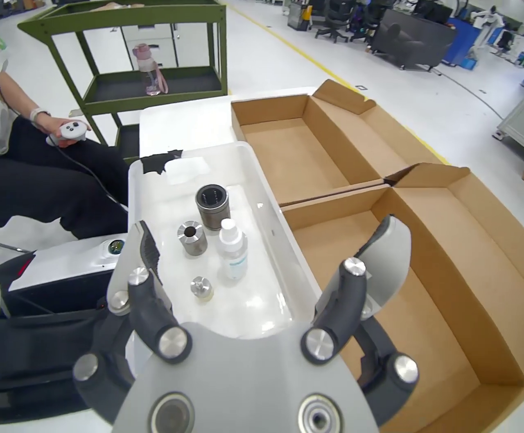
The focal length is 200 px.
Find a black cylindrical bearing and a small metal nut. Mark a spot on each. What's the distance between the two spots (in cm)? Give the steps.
Black cylindrical bearing: pixel (211, 206), depth ≈ 29.5 cm
Small metal nut: pixel (201, 287), depth ≈ 26.7 cm
Offset in the image plane ≈ 11.2 cm
Depth offset = 29.5 − 26.7 = 2.8 cm
Total distance = √(offset in the image plane² + depth offset²) = √(11.2² + 2.8²) = 11.5 cm
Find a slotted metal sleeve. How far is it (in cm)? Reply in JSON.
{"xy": [191, 238], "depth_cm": 28.7}
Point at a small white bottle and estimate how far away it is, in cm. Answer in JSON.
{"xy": [233, 252], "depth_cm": 22.6}
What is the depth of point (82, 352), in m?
0.476
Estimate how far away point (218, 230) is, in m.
0.346
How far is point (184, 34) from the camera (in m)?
1.565
